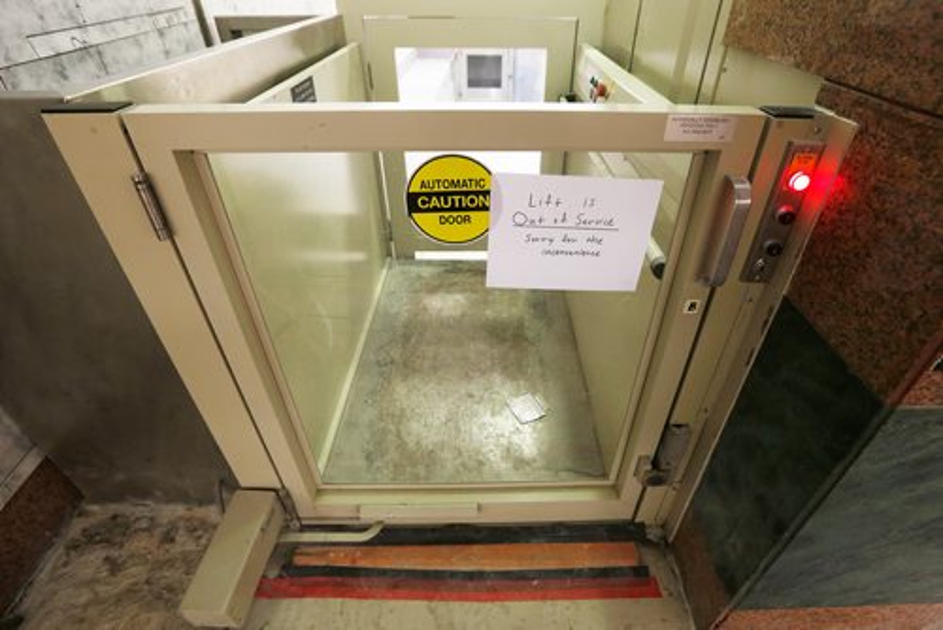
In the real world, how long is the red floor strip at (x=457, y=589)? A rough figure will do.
1.1 meters

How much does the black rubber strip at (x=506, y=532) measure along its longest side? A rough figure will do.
0.9 meters

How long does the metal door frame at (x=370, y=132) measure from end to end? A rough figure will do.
1.0 meters

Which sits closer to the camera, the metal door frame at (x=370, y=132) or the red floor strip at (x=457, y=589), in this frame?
the metal door frame

